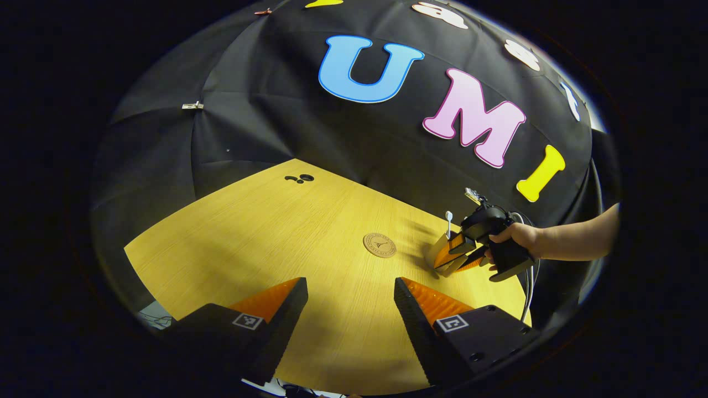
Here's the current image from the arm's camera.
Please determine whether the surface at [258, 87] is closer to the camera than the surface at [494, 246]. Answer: No
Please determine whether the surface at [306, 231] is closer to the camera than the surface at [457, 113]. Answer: Yes
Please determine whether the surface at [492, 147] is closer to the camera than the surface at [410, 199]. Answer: Yes
